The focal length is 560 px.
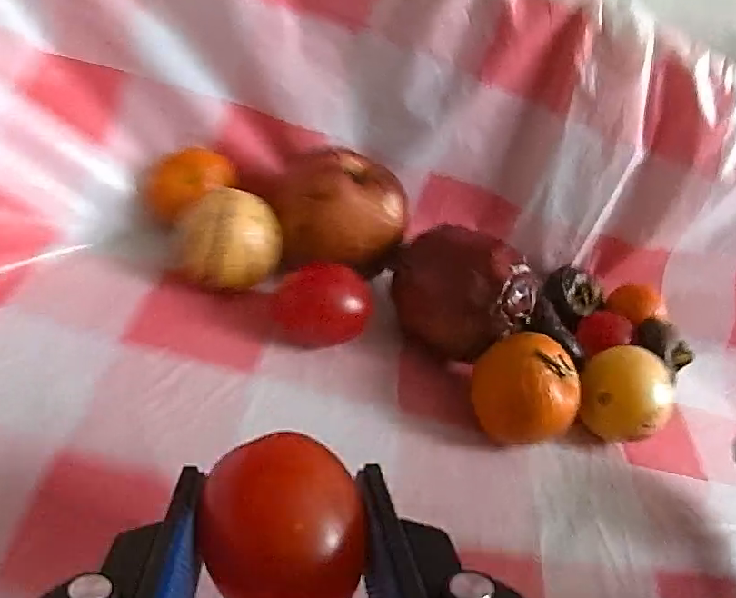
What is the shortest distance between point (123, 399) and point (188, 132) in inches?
6.29

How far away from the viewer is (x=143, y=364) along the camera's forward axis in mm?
199

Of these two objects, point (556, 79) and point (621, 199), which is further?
point (621, 199)

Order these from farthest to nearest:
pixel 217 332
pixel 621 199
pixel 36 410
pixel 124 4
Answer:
1. pixel 621 199
2. pixel 124 4
3. pixel 217 332
4. pixel 36 410

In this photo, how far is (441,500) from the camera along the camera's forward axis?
7.40 inches

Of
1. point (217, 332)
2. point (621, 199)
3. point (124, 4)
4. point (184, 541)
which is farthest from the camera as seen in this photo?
point (621, 199)

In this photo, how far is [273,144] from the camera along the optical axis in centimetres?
29.0

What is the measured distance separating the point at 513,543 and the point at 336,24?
0.247 metres

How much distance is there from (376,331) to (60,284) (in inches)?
5.67

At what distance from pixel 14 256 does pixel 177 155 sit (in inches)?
4.00

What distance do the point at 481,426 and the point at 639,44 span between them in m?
0.213

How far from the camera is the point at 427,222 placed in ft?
1.045

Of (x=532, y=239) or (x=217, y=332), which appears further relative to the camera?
(x=532, y=239)

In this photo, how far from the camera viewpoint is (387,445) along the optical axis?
20.2 centimetres

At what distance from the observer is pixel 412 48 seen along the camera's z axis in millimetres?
266

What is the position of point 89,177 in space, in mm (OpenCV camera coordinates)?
(-128, -59, 235)

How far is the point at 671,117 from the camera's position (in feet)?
0.892

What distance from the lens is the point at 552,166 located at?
29.5 cm

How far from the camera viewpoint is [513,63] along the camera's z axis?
0.264 m

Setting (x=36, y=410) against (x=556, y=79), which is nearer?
(x=36, y=410)

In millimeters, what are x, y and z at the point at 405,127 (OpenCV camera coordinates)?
(22, -91, 290)

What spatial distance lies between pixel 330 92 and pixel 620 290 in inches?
7.91

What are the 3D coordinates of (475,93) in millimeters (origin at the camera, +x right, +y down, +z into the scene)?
(58, -107, 276)
